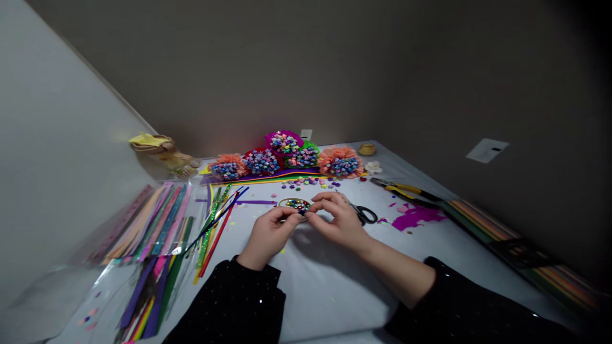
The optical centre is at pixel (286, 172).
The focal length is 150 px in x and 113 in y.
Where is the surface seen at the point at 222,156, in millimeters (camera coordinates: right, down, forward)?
(-189, -61, 444)

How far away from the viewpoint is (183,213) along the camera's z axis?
1.277 feet

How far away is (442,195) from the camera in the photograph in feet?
1.223

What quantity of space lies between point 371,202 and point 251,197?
0.315m

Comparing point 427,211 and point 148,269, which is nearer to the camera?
point 148,269

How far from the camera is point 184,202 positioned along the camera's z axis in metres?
0.417

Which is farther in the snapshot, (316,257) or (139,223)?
(139,223)

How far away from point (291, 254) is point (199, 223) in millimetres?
240

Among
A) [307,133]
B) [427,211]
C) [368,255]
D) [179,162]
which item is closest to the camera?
[368,255]

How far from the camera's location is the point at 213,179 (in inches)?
17.94

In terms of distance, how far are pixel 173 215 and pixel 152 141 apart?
0.856ft

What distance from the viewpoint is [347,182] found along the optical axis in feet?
1.441

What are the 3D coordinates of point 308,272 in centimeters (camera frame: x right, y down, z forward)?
(4.0, 24.0, 27.0)

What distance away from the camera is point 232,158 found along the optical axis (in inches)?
17.54

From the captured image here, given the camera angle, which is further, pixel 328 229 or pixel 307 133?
pixel 307 133

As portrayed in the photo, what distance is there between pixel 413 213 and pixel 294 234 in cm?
28.2

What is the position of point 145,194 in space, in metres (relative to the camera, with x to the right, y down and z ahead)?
(-0.396, 0.082, 0.424)

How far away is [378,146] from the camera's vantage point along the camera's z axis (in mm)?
596

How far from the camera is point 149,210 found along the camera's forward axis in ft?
1.285

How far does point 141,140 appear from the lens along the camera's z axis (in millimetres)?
397

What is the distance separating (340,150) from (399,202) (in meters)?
0.229

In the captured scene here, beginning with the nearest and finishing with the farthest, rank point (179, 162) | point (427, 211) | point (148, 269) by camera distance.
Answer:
point (148, 269) < point (427, 211) < point (179, 162)

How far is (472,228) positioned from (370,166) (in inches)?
10.36
